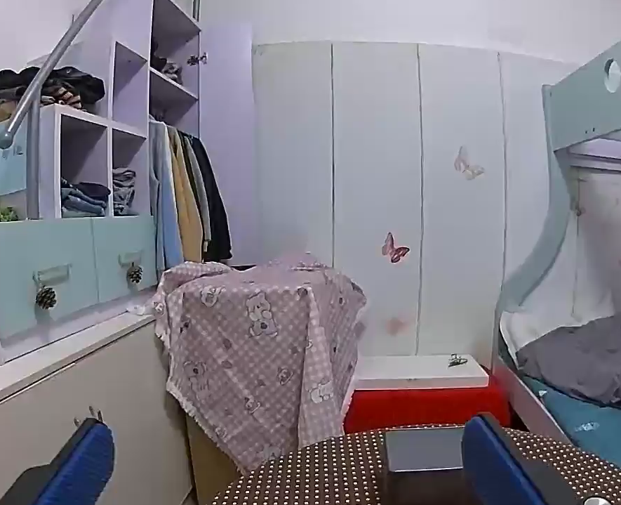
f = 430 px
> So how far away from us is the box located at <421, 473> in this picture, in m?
0.389 meters
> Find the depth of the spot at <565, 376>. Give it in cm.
130.9 centimeters
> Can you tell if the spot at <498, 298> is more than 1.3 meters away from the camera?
yes
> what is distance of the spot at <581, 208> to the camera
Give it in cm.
178.0 centimeters
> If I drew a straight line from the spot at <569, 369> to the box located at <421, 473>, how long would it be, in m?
1.266 meters
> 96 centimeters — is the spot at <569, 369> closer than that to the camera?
no
